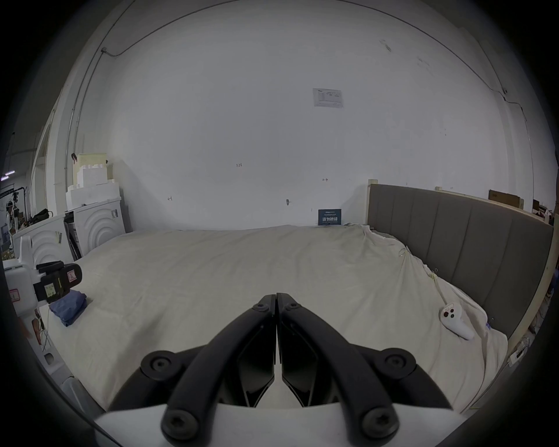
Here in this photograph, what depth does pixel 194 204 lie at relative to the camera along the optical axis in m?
1.20

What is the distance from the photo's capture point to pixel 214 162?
1.12 metres

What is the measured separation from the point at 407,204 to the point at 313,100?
0.95 metres

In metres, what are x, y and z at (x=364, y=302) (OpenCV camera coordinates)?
(0.234, 0.218, 0.386)

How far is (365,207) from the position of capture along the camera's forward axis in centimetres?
116.4

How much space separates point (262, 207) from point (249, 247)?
0.44 m

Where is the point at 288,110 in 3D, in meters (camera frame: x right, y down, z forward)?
(0.064, -0.814, 1.003)

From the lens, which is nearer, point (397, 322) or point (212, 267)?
point (397, 322)

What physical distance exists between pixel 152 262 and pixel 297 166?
105.9 centimetres

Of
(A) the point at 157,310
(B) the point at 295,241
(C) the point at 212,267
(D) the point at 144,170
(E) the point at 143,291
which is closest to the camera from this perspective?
(A) the point at 157,310

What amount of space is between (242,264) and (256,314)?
1.964 ft

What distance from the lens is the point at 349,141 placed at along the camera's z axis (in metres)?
1.04

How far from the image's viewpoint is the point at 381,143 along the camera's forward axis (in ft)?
3.37

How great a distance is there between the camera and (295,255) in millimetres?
709

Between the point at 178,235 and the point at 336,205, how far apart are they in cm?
116.9

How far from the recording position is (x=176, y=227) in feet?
4.11

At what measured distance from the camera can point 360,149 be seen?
105.4 centimetres

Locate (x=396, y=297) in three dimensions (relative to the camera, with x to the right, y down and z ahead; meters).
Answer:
(0.339, 0.213, 0.372)

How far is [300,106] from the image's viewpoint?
99.2 centimetres

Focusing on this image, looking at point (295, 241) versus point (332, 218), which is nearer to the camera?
point (295, 241)

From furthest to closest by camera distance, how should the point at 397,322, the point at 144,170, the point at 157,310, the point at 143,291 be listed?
the point at 144,170
the point at 143,291
the point at 157,310
the point at 397,322

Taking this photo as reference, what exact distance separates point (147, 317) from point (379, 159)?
5.143 feet

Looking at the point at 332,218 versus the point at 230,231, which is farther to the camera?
the point at 332,218
